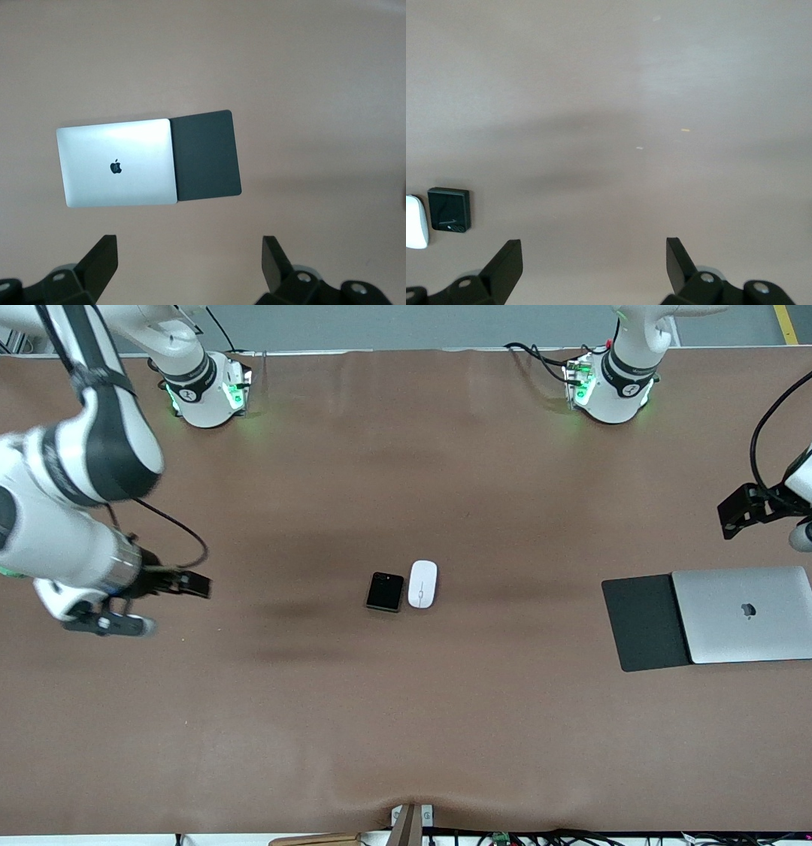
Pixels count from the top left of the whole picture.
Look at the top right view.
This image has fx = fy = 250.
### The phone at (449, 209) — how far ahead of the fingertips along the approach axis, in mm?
The phone at (449, 209) is 305 millimeters ahead.

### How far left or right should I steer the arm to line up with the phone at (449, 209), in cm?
30.0 centimeters to the left, roughly.

